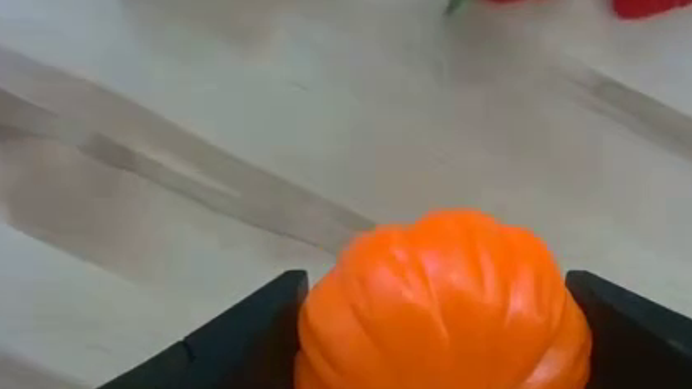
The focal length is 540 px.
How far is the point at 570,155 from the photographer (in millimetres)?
171

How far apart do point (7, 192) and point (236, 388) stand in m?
0.17

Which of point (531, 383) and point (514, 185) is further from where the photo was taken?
point (514, 185)

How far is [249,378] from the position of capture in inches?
2.89

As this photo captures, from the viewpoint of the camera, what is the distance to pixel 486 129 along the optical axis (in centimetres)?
17.4

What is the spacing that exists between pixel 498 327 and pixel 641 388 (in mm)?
24

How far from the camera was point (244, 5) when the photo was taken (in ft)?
0.58

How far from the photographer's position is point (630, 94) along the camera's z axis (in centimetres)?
16.6

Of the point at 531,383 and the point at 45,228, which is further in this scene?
the point at 45,228

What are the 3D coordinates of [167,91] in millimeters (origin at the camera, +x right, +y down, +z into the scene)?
(-59, -34, 185)

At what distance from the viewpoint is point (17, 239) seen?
200 mm

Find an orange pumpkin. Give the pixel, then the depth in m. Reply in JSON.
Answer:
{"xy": [442, 351], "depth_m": 0.076}

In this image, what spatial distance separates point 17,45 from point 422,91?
0.14m

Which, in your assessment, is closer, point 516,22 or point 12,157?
point 516,22

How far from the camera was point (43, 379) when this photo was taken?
8.13 inches

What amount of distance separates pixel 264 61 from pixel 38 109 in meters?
0.08

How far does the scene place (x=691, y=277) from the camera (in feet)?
0.56

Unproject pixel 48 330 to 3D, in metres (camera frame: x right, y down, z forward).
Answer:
(-0.107, 0.049, 0.203)
